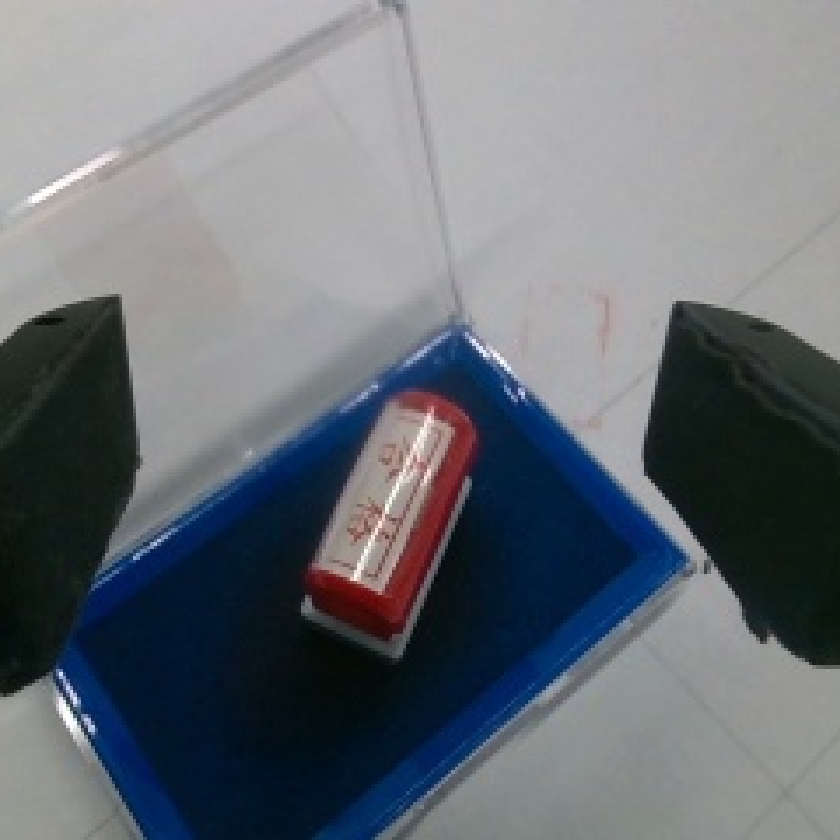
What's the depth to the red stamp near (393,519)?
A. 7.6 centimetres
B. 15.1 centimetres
B. 15.1 centimetres
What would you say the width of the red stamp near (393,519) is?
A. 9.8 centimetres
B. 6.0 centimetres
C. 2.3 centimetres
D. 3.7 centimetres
C. 2.3 centimetres
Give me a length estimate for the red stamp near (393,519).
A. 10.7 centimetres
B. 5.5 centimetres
B. 5.5 centimetres
